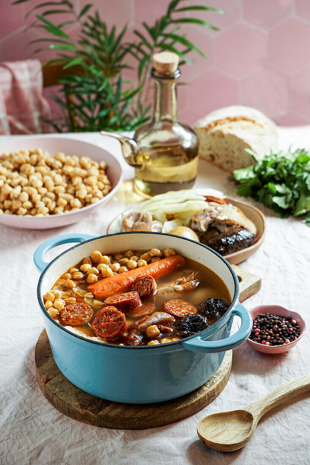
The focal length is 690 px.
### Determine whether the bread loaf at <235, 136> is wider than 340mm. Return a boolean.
False

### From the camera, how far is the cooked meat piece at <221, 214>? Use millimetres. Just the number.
1040

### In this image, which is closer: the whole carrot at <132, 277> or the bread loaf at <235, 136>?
whole carrot

